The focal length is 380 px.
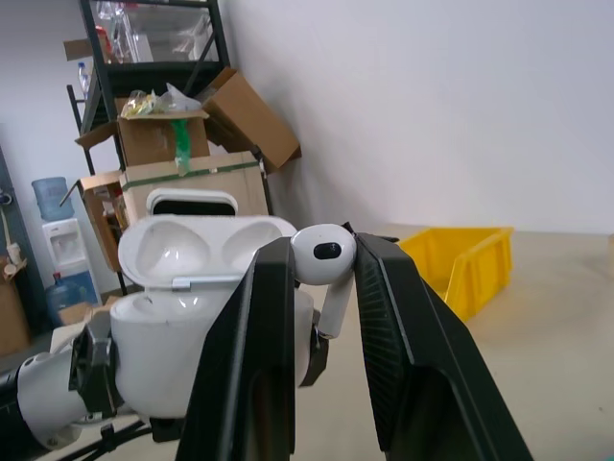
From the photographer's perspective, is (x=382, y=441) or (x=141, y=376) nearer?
(x=382, y=441)

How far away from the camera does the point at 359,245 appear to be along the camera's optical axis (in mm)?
96

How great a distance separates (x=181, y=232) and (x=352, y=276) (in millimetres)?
60

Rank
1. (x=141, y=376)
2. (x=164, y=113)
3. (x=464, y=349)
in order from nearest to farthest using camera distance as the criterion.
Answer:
(x=464, y=349) → (x=141, y=376) → (x=164, y=113)

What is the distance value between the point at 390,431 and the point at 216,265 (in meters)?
0.068

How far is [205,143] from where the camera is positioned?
1185 millimetres

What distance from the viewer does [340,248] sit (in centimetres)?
9.9

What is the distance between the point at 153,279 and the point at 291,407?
0.069 metres

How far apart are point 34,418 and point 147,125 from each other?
98.6cm

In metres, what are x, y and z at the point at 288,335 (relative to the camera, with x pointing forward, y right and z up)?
(0.063, -0.002, -0.018)

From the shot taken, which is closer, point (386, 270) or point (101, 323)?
point (386, 270)

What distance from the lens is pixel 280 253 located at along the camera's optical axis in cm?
9.0

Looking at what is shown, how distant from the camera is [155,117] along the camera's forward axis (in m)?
1.028

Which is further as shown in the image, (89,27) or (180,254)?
(89,27)

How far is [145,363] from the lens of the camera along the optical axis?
0.111 m

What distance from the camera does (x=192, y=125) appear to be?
1.137m

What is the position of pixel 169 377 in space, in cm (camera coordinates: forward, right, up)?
(11.3, -3.9, -4.4)

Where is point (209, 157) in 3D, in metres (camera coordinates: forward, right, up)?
(1.183, -0.287, 0.221)

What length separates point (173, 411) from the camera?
0.120m

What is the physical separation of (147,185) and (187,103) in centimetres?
28.1

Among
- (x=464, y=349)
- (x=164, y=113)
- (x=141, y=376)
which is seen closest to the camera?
(x=464, y=349)

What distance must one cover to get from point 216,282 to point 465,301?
0.387 metres

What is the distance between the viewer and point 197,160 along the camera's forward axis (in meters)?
1.158
